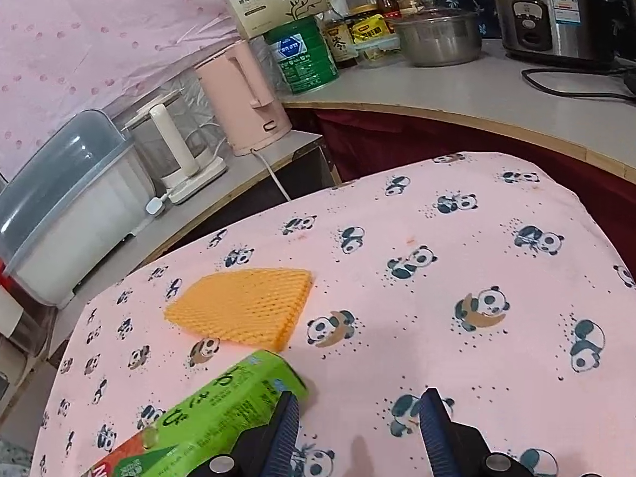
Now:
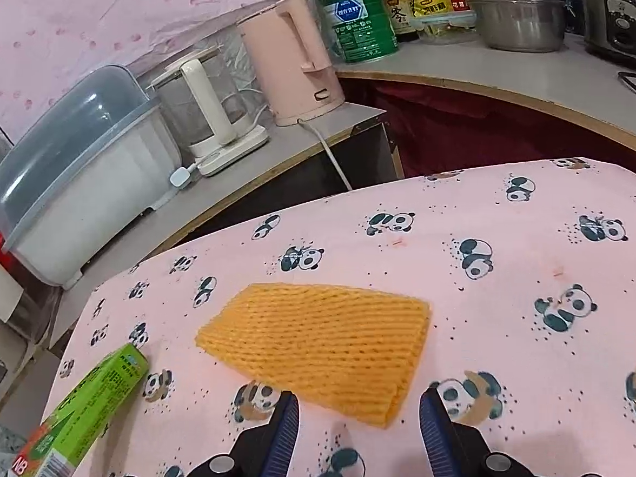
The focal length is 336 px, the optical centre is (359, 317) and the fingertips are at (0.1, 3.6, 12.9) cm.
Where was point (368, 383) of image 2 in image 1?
[266, 324]
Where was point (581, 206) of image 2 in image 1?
[443, 189]
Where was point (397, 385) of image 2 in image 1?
[284, 323]
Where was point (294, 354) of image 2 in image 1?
[226, 313]
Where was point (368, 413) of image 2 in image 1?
[263, 341]
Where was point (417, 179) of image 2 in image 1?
[324, 191]
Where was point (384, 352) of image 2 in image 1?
[278, 304]
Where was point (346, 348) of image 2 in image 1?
[256, 305]
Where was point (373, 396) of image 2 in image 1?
[268, 330]
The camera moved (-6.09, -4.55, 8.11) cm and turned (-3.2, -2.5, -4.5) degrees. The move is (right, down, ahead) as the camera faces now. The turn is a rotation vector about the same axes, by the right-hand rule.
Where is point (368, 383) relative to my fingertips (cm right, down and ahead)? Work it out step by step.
Same point in image 1: (266, 324)
Lens distortion: small
Without the rotation = (266, 324) rotated by (3.2, 2.5, 4.5) degrees = (282, 299)
Parallax in x = 282 - 368 = -86 px
Pixels from centre = 282 - 359 = -77 px
Depth = (focal length × move right - pixels from centre × move ahead) / parallax = (336 × (-6.09) - (-77) × 8.11) / (-86) = (-2046.24 - (-624.47)) / (-86) = -1421.77 / (-86) = 16.5 cm
Right of the camera = (x - centre x) × depth / focal length = (368 - 359) × 16.5 / 336 = 0.4 cm
Down from the camera = (y - centre y) × depth / focal length = (383 - 317) × 16.5 / 336 = 3.2 cm
From the fingertips = (right, down, depth) - fingertips = (0.4, 3.2, 16.5) - (0.1, 3.6, 12.9) = (0.3, -0.4, 3.6) cm
Between the fingers? no
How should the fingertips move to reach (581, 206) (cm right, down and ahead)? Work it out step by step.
Same point in image 1: (443, 189)
Lens distortion: too large to triangulate
Depth by eye ≈ 19.3 cm
Right of the camera ≈ 16.0 cm
Down from the camera ≈ -8.0 cm
From the fingertips = (right, down, depth) - fingertips = (16.0, -8.0, 19.3) - (0.1, 3.6, 12.9) = (15.9, -11.6, 6.4) cm
Between the fingers? no
